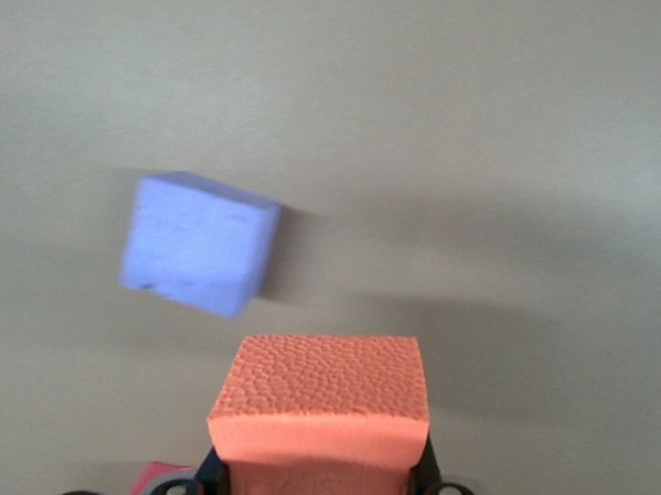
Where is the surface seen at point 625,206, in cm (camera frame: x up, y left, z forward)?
(2.5, -18.0, 30.3)

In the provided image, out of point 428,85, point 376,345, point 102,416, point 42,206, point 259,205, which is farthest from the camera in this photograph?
point 102,416

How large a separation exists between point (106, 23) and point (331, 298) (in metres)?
0.205

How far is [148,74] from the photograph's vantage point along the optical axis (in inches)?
12.07

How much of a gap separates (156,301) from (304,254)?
99mm

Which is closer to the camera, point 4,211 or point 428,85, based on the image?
point 428,85

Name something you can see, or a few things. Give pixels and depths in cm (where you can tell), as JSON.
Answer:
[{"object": "pinkish-red cube", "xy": [151, 471]}, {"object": "orange block", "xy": [317, 380], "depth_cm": 14.6}, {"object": "purple-blue cube", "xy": [197, 242], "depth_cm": 26.0}]

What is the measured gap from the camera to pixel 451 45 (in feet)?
0.967

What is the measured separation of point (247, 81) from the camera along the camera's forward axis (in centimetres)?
30.4

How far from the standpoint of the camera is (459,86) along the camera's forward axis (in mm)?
298

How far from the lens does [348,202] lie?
0.312m

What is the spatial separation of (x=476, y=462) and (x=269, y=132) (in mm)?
255

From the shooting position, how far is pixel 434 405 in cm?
33.1

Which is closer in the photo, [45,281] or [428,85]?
[428,85]

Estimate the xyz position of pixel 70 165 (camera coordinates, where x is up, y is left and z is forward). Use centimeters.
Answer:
(4.9, 15.6, 31.8)

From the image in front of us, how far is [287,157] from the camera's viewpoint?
0.310 m

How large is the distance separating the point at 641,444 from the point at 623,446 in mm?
13

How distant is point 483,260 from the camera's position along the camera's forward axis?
313 millimetres
